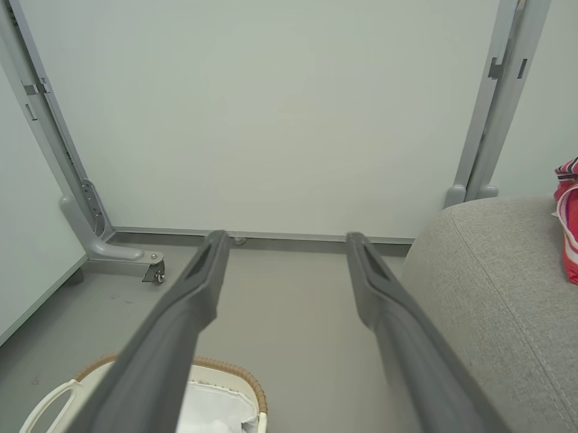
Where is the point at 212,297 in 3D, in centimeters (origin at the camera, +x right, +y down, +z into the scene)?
(-2.3, 2.5, 9.0)

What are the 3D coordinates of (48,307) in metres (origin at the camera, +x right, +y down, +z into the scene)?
(-0.629, 0.238, 0.727)

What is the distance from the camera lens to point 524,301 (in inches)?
11.12

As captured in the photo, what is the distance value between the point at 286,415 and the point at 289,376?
7.1cm

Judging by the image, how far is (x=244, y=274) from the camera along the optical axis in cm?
80.8

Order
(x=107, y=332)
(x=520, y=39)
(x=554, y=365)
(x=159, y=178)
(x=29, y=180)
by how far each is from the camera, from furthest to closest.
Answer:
(x=159, y=178)
(x=107, y=332)
(x=29, y=180)
(x=520, y=39)
(x=554, y=365)

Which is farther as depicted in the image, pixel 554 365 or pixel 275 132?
pixel 275 132

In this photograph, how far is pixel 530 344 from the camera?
0.25m

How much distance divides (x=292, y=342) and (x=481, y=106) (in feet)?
2.07

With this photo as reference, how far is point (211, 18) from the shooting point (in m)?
0.57

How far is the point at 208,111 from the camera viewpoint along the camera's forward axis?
669 mm

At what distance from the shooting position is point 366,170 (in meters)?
0.70

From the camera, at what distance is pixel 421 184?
0.71m

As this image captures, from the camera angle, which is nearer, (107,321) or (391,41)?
(391,41)

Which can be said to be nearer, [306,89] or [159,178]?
[306,89]

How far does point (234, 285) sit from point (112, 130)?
50.6cm

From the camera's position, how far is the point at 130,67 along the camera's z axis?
2.068 ft

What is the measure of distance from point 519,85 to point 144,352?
2.506 feet

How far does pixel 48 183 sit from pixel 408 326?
83.1 centimetres

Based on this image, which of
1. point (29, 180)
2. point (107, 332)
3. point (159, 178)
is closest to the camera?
point (29, 180)

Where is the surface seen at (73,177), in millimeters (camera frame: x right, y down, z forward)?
(-578, -104, 756)

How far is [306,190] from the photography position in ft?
2.46

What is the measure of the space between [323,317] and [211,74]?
59.6cm
